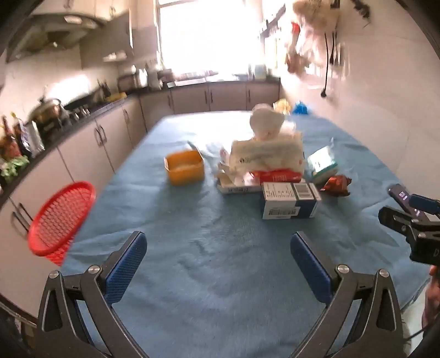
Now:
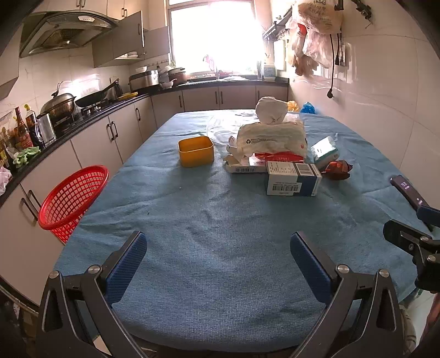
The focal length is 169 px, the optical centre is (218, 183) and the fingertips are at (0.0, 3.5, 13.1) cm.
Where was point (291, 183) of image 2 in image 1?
[289, 208]
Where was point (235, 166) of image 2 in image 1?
[228, 187]
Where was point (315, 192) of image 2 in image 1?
[314, 213]
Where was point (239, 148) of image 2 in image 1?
[232, 167]
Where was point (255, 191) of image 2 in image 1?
[250, 214]
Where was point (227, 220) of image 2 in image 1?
[221, 252]
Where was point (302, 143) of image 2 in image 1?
[299, 159]
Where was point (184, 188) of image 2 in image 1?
[174, 213]
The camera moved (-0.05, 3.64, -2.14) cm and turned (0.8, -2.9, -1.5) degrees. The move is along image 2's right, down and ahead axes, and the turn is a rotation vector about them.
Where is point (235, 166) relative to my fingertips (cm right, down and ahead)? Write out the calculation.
In image 1: (228, 187)
Lens distortion: small
Corrected for the turn = (228, 187) rotated by (-0.8, 2.9, 1.5) degrees = (236, 190)
Shift in y = 190 - 166 = 24 px
Pixels from centre = 190 - 183 = 7 px
Depth = (focal length * move down - pixels from centre * move ahead) / shift = (169 * 3.64 - 7 * (-2.14)) / 24 = (615.16 - (-14.98)) / 24 = 630.14 / 24 = 26.3 cm
Right of the camera = (x - centre x) * depth / focal length = (235 - 218) * 26.3 / 169 = 2.6 cm
Down from the camera = (y - centre y) * depth / focal length = (166 - 183) * 26.3 / 169 = -2.6 cm
From the fingertips = (right, down, depth) - fingertips = (2.6, -2.6, 26.3) - (0.0, 3.5, 13.1) = (2.6, -6.1, 13.2) cm
Between the fingers? no
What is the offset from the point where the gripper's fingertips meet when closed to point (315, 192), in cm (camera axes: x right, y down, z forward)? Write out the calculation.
In image 1: (314, 213)
Lens distortion: too large to triangulate
Estimated depth ~ 21.5 cm
Right of the camera ~ 14.0 cm
Down from the camera ~ 1.3 cm
From the fingertips = (right, down, depth) - fingertips = (14.0, 1.3, 21.5) - (0.0, 3.5, 13.1) = (14.0, -2.2, 8.4) cm
Between the fingers? no
